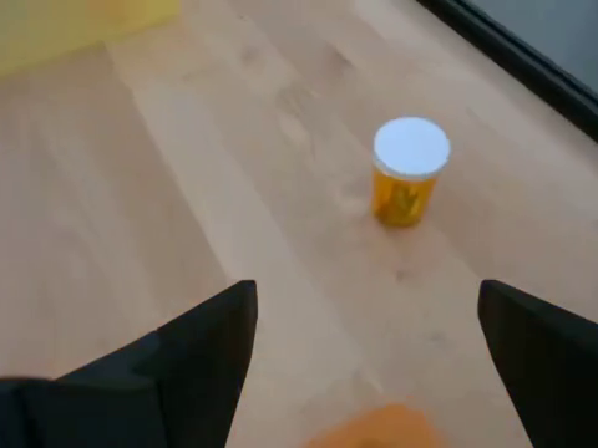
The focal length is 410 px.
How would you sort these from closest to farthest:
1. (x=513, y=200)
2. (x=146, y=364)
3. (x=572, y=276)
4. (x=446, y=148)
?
(x=146, y=364), (x=446, y=148), (x=572, y=276), (x=513, y=200)

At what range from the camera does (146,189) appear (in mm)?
312

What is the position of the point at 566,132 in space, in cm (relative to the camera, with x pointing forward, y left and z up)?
(30.7, -21.5, 7.4)

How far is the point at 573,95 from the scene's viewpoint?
0.306 meters

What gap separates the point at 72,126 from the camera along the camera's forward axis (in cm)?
35.2

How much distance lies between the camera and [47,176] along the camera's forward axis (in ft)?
1.070

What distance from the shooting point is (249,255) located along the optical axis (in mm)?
276

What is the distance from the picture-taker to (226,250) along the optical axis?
0.916 ft

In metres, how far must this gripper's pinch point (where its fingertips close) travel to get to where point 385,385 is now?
0.142

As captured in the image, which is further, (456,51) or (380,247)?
(456,51)

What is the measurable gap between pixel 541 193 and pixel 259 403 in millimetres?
240

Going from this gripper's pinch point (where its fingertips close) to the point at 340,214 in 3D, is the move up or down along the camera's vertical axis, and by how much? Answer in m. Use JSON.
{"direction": "up", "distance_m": 0.025}

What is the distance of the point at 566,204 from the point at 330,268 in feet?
0.578

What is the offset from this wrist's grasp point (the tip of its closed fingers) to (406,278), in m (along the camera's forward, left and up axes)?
(0.150, -0.052, -0.017)

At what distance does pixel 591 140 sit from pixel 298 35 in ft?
0.909

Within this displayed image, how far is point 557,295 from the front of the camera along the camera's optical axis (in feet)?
0.793

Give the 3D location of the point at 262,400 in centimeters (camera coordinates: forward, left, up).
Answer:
(22.8, 2.0, -9.9)

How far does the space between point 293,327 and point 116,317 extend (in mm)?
112

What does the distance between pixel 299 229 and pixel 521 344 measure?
0.678 ft

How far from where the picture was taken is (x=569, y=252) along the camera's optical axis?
0.256 meters

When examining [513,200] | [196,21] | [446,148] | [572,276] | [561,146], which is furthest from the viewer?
[196,21]

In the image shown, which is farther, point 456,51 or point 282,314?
point 456,51

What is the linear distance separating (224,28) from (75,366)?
0.329 metres

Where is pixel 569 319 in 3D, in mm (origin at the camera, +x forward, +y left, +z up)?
(76, -54, -19)

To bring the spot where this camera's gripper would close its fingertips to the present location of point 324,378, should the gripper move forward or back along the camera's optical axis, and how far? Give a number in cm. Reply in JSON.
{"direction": "forward", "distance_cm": 12.3}

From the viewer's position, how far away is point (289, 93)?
0.354 meters
